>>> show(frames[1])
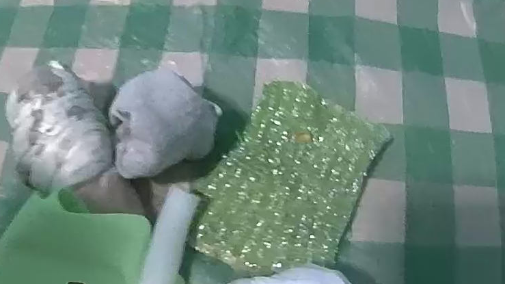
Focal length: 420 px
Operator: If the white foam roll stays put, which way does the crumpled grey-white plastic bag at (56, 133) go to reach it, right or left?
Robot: right
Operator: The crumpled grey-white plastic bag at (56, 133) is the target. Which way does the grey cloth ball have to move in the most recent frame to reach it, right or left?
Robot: left
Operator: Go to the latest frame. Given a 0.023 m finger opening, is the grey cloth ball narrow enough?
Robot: no
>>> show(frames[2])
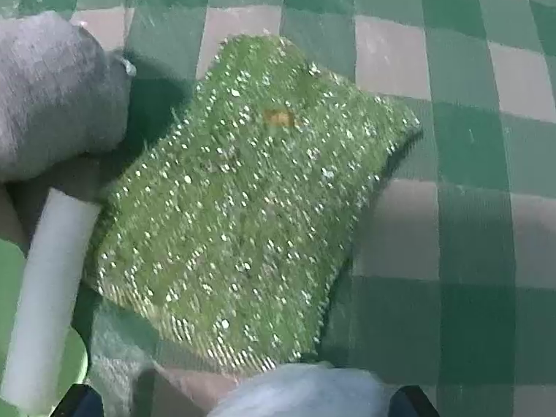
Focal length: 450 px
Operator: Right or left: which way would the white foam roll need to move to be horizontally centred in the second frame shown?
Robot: right
